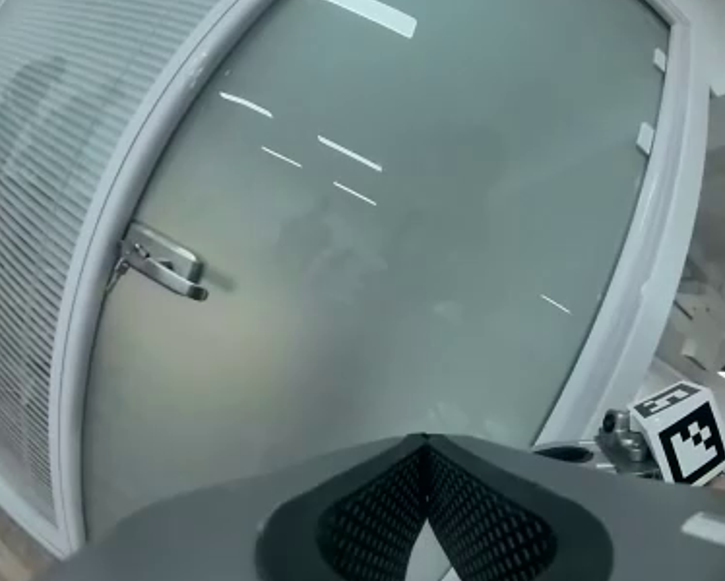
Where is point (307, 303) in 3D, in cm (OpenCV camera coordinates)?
(-8.9, 2.0, 47.8)

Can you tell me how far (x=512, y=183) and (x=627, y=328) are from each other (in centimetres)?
37.2

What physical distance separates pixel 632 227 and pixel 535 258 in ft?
0.847

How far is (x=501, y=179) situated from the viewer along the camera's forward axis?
1.504 feet

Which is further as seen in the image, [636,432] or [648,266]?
[648,266]

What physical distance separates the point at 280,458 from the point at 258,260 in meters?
0.349

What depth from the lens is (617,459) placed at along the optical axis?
15.8cm

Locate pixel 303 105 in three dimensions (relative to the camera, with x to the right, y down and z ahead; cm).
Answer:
(-11.1, -31.3, 46.0)

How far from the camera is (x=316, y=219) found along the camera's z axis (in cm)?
47.1

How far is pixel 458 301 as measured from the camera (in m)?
0.473

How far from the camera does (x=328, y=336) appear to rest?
48.0cm

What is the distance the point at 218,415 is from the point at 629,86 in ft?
3.742

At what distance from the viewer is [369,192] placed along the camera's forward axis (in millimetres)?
466

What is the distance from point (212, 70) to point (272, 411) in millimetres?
607

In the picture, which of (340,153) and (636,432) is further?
(340,153)

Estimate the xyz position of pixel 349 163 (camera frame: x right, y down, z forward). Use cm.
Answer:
(-2.5, -20.8, 46.4)

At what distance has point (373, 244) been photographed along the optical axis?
0.471 meters

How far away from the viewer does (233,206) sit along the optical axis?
1.553 ft

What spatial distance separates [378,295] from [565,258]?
0.358 m

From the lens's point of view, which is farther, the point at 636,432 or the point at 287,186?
the point at 287,186

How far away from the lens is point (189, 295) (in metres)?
0.450
